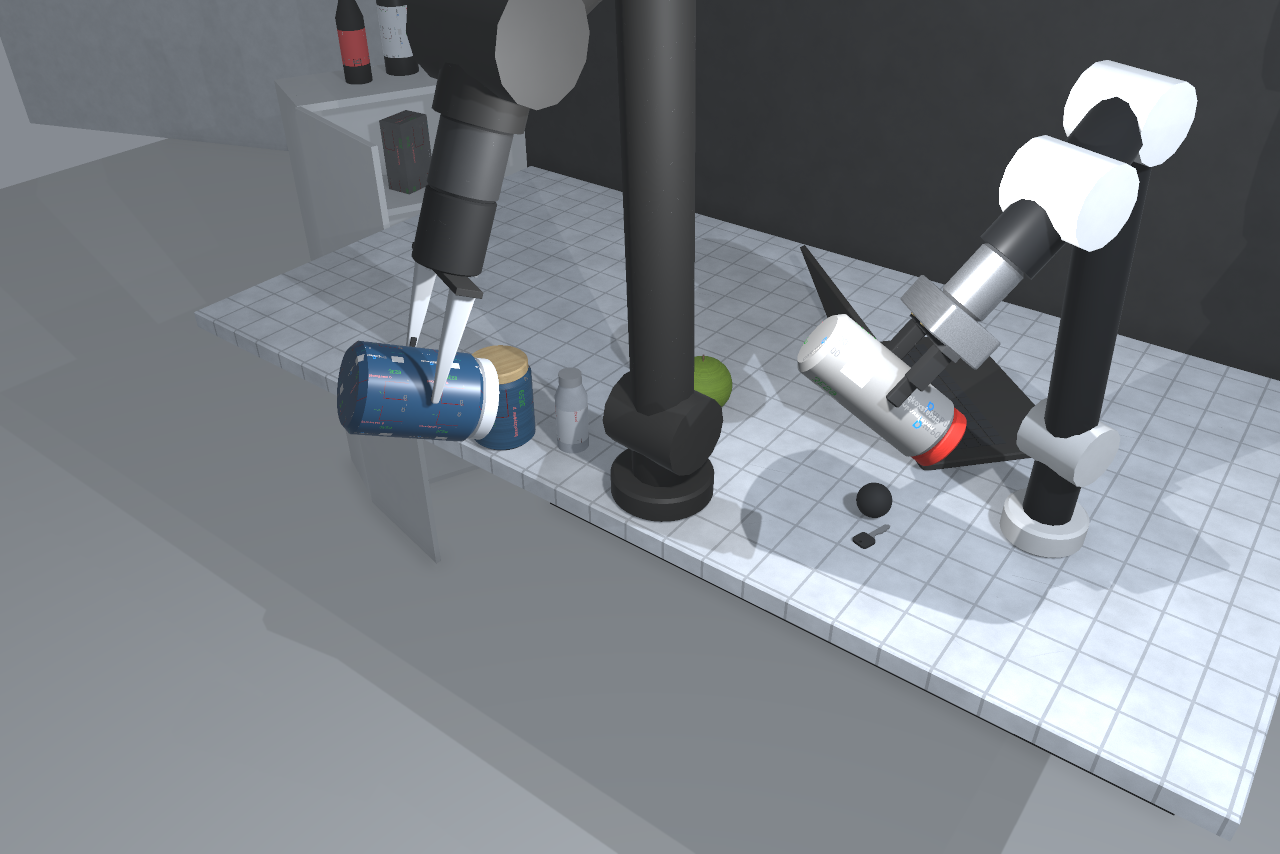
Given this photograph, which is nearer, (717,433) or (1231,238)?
(717,433)

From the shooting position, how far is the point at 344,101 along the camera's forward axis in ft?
7.233

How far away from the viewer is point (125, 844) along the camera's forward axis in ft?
6.339

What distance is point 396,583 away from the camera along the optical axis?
98.90 inches

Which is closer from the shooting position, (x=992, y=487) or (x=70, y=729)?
(x=992, y=487)

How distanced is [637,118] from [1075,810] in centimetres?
168.2

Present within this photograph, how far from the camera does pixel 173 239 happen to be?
4172 mm

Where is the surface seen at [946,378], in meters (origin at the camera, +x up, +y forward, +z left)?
(0.070, 1.477, -0.443)

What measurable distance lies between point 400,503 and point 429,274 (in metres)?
1.771

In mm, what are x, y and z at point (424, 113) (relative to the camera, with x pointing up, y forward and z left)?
(775, 2525, 533)

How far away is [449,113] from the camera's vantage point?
2.609ft

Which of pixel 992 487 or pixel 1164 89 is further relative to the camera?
pixel 992 487

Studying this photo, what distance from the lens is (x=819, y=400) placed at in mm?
1454

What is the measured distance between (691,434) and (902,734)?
49.03 inches

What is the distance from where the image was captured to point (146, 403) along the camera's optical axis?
317.4 centimetres

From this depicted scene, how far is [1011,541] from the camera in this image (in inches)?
47.08

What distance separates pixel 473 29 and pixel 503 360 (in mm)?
602
